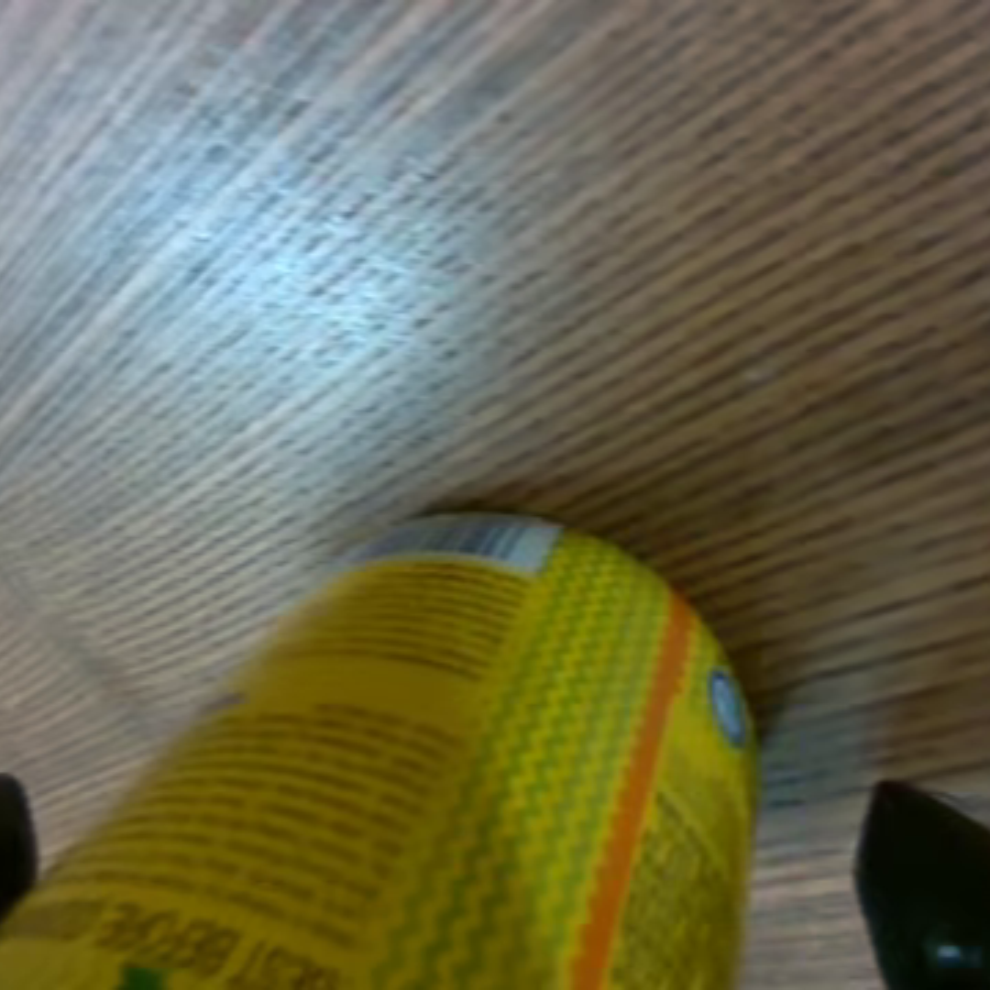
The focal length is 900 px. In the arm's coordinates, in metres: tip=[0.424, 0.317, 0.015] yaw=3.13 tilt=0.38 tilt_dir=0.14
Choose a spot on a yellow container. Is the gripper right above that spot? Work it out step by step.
Yellow container: at (444, 812)
Where the gripper would land: (513, 682)
Offset right in the picture ≈ 0.008 m (measured parallel to the ground, though from here the point appears left of the landing spot)
Offset up in the picture ≈ 0.023 m (measured parallel to the ground, though from here the point appears below the landing spot)
Picture right, in the arm's axes = (cos(yaw), sin(yaw)) = (cos(3.13), sin(3.13)) = (-1.000, 0.012)
Picture up, in the arm's axes = (-sin(yaw), cos(yaw)) = (-0.012, -1.000)
Move = offset right × picture right + offset up × picture up = 0.008 × (-1.000, 0.012) + 0.023 × (-0.012, -1.000) = (-0.008, -0.023) m
Target = tip + move = (0.424, 0.317) + (-0.008, -0.023) = (0.416, 0.294) m
Length of the move = √((-0.008)² + (-0.023)²) = 0.024 m
Lined up (within 0.02 m)? 0.024 ≥ 0.02, so no
